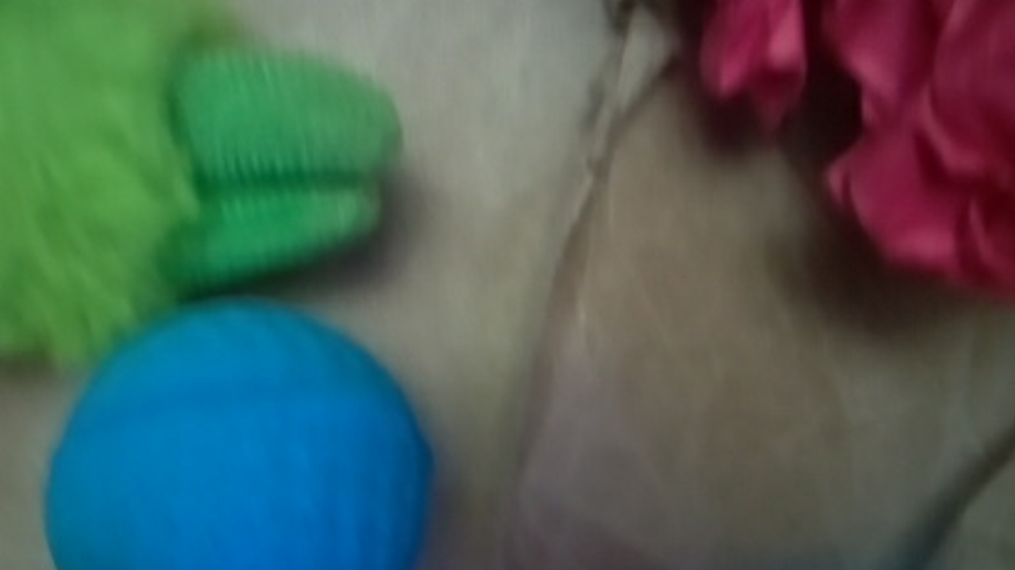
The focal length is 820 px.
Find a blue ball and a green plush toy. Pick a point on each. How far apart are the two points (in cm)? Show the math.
Blue ball: at (240, 489), depth ≈ 7.7 cm
Green plush toy: at (43, 149), depth ≈ 7.4 cm
Difference across the image ≈ 3.7 cm
Depth difference = 7.7 − 7.4 = 0.3 cm
Total distance = √(difference across the image² + depth difference²) = √(3.7² + 0.3²) = 3.7 cm
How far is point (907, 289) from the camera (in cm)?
9.7
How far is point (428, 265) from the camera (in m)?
0.104
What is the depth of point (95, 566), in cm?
7.9
